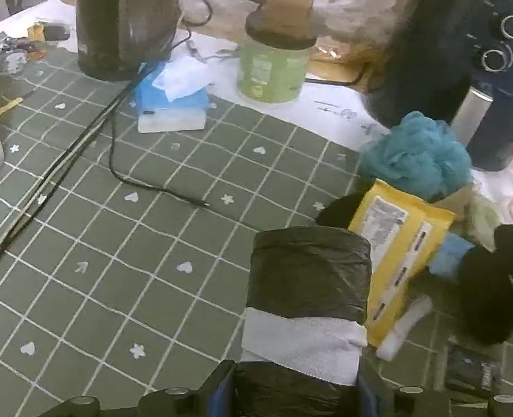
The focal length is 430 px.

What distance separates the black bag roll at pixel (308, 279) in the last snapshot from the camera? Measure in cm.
12.8 cm from the camera.

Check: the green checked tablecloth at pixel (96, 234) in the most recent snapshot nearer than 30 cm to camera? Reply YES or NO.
NO

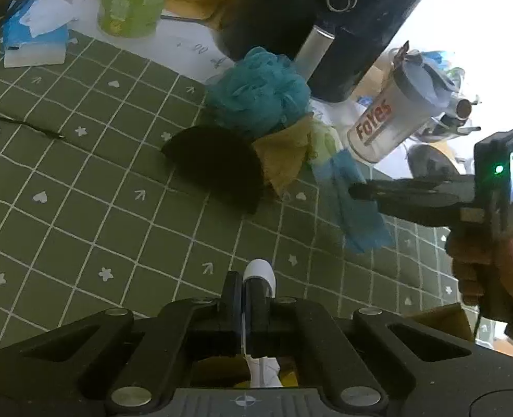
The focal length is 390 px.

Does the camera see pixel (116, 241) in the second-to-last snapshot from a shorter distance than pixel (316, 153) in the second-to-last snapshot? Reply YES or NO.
YES

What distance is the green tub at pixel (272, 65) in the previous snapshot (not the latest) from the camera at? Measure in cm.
Estimated at 52.9 cm.

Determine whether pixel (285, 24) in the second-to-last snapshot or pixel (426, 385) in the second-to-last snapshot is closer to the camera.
The closer one is pixel (426, 385) in the second-to-last snapshot.

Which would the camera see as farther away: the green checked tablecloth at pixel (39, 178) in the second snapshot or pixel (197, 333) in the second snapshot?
The green checked tablecloth at pixel (39, 178) in the second snapshot, it's more distant.

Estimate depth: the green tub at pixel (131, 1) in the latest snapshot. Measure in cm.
43.7 cm.

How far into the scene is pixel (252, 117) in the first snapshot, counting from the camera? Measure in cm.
Roughly 56.2 cm.

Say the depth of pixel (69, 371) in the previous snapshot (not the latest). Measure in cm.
Looks like 32.5 cm.

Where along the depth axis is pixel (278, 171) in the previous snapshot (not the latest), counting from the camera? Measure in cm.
Approximately 50.6 cm.

